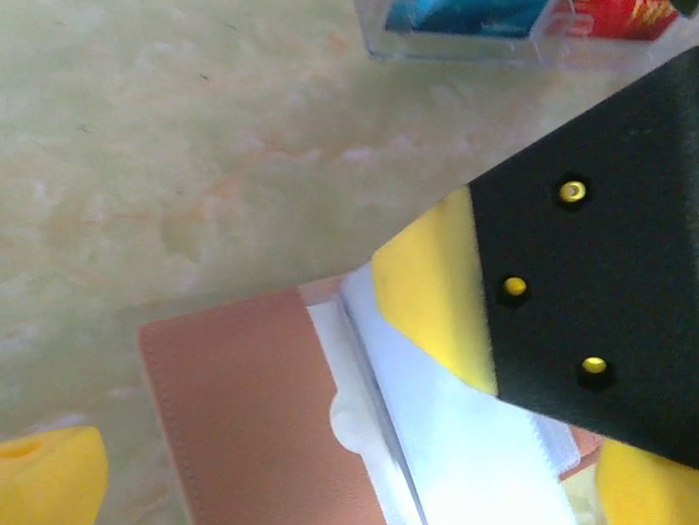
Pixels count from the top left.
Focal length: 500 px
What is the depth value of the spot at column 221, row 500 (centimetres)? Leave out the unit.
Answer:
15.2
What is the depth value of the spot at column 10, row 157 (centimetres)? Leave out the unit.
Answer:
17.7
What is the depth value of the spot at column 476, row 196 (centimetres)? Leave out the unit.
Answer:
8.2
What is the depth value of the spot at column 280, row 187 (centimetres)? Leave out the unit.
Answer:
20.5
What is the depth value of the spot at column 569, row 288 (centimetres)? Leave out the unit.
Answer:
7.7
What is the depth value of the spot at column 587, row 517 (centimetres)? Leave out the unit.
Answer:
19.9
